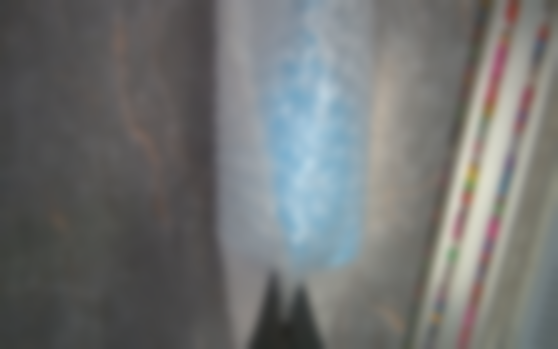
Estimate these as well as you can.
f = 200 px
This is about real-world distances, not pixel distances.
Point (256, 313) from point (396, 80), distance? 18.9 centimetres
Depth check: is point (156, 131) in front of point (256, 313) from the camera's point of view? No
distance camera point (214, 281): 18.4 centimetres
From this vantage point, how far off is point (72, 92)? 17.3 centimetres
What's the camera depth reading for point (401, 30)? 16.0 centimetres
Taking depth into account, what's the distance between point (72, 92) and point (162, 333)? 22.5 centimetres
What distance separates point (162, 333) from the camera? 19.1 centimetres
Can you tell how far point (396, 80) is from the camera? 16.3 centimetres
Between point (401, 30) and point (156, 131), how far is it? 22.3 centimetres
